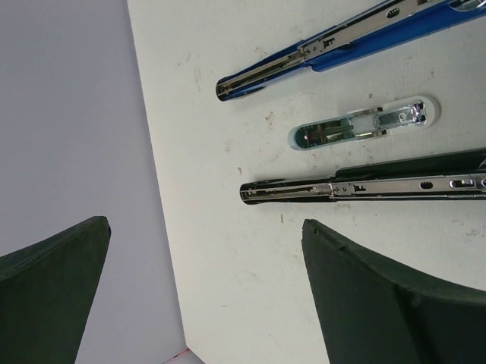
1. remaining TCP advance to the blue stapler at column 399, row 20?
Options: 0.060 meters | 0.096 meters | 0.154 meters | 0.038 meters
0.154 meters
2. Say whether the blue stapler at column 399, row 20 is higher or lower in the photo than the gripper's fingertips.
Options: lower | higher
higher
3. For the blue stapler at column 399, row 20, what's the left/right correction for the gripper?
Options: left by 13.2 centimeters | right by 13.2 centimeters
right by 13.2 centimeters
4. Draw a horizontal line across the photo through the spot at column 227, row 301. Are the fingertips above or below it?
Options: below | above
above
